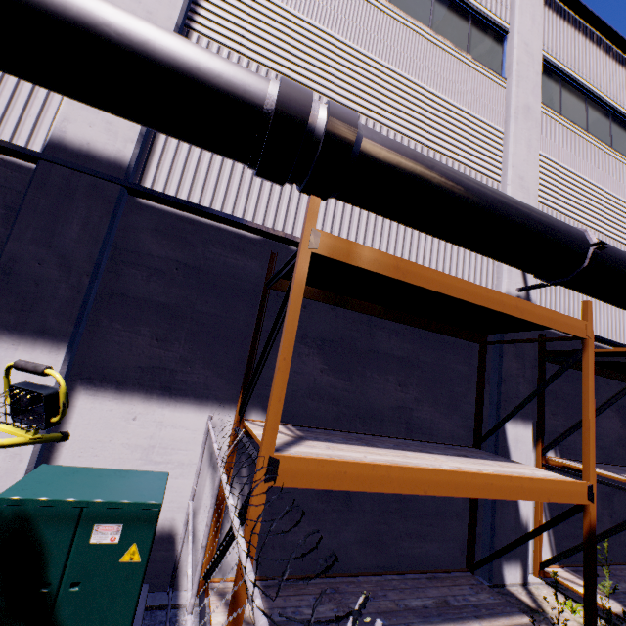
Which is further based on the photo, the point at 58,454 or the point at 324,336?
the point at 324,336

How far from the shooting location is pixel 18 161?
4008 mm

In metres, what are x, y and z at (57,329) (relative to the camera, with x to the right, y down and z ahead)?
(-3.06, 0.19, 3.74)

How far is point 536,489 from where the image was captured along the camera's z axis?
3.82 meters

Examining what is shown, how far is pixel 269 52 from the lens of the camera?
555cm

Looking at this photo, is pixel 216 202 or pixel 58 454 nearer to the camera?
pixel 58 454

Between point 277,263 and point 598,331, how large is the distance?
8284 mm

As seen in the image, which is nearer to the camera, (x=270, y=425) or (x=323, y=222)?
(x=270, y=425)

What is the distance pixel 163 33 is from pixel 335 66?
3.85 metres

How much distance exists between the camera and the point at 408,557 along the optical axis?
518cm

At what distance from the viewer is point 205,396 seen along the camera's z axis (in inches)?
174

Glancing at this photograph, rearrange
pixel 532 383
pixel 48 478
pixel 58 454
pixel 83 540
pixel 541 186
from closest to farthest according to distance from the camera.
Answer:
pixel 83 540
pixel 48 478
pixel 58 454
pixel 532 383
pixel 541 186

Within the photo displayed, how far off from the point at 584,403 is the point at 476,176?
16.6 ft

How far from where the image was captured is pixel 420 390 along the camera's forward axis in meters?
5.71

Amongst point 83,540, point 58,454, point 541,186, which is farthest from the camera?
point 541,186

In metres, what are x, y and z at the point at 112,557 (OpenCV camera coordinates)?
(-1.82, 2.22, 2.85)

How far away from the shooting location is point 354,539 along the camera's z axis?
490cm

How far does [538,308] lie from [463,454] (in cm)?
243

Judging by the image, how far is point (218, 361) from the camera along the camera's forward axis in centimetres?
454

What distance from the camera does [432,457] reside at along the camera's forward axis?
13.5 feet

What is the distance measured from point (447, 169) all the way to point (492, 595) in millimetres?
6511

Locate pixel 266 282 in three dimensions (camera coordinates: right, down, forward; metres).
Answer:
(-0.70, -0.47, 4.73)

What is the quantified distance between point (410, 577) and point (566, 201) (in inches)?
364
